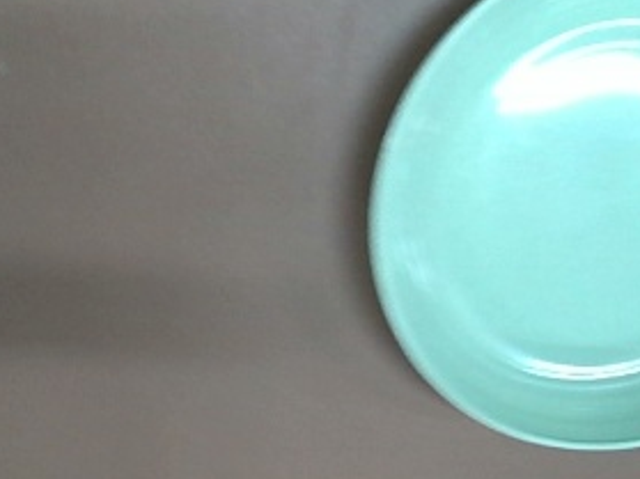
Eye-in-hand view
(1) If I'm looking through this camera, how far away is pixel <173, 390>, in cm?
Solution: About 36.6cm.
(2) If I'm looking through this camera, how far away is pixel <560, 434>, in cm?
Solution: About 37.0cm.
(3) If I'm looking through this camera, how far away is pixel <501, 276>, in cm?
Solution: About 36.4cm.
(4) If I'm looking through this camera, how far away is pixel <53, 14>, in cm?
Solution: About 32.9cm.
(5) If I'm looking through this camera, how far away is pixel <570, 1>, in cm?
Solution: About 33.8cm.
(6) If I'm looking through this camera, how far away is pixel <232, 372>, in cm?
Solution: About 36.7cm.
